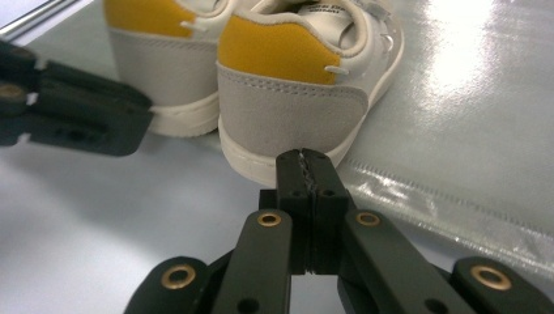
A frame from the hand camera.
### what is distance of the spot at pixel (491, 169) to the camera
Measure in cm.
Its depth is about 14.6 cm.

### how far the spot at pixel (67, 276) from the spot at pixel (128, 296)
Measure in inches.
About 1.3 in, straight-line.

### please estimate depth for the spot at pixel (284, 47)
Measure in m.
The camera is 0.079 m from the spot at pixel (284, 47).

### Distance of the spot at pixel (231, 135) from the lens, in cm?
It's 10.8 cm away.

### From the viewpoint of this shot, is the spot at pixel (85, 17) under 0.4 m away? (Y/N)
Y.

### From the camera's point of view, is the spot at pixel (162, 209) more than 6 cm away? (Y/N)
Y.

